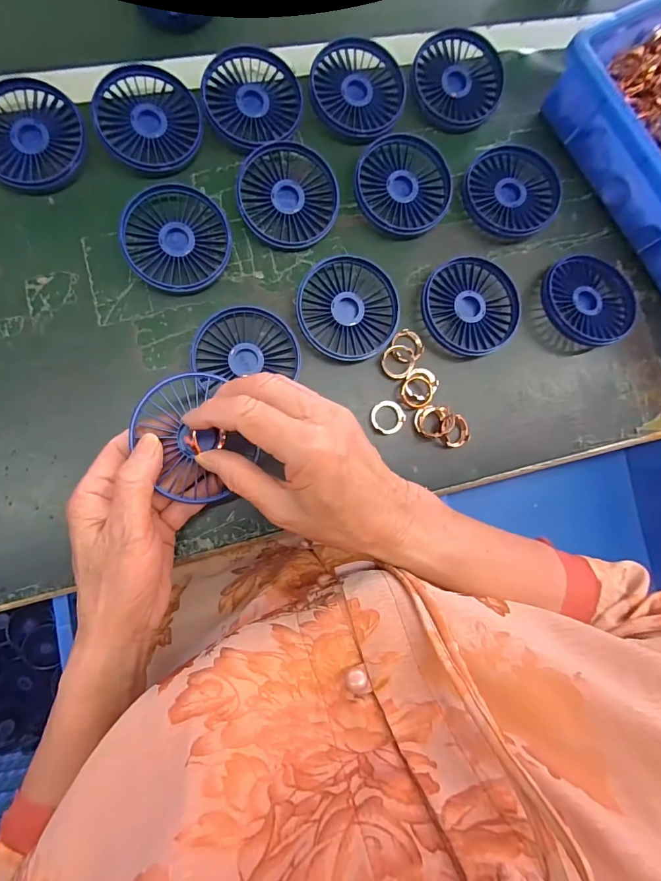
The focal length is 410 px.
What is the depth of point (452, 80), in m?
0.38
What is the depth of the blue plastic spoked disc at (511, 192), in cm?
38.0
